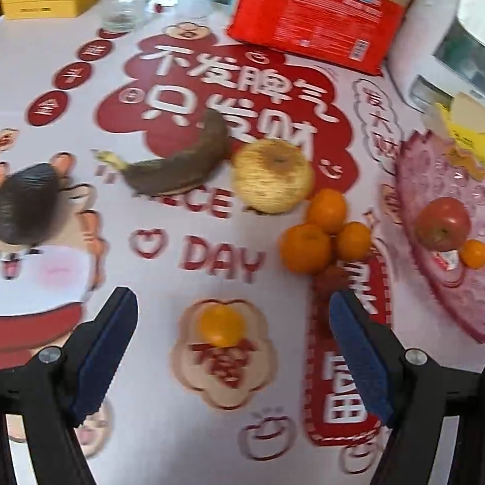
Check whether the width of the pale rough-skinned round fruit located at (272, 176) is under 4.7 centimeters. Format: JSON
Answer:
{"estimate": false}
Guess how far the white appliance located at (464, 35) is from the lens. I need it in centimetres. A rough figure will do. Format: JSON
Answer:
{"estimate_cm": 33}
